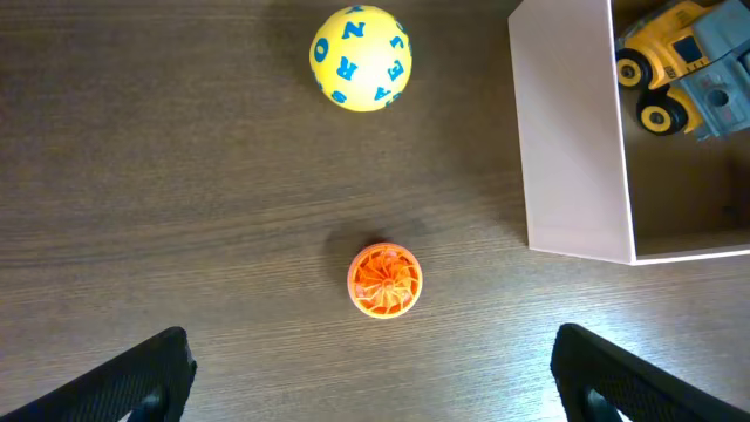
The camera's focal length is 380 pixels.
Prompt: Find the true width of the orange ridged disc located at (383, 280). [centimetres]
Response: 5.1cm, roughly.

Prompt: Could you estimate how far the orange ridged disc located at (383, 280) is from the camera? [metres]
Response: 0.257m or so.

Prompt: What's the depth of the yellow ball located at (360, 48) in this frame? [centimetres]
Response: The depth is 22.3cm.

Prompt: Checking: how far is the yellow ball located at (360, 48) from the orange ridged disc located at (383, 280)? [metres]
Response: The distance is about 0.147m.

